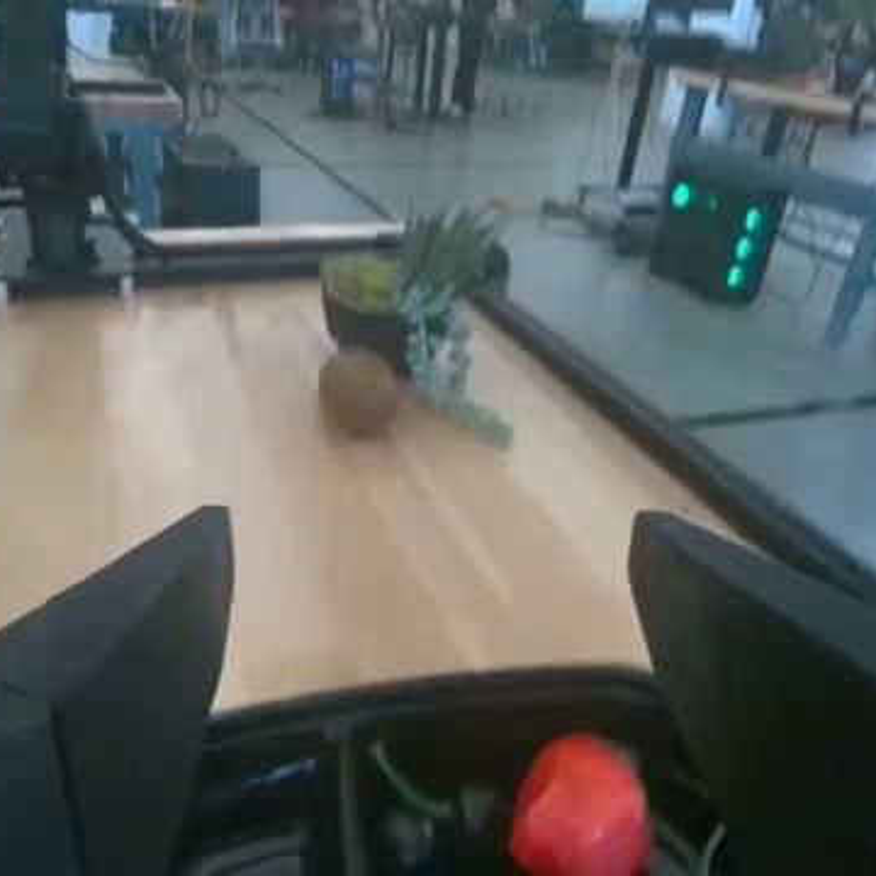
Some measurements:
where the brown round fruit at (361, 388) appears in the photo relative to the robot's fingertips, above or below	Above.
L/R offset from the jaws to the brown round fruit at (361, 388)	Left by 0.007 m.
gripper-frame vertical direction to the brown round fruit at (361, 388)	Down.
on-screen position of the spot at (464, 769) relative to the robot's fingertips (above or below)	Below.
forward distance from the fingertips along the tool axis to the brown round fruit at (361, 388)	0.385 m.
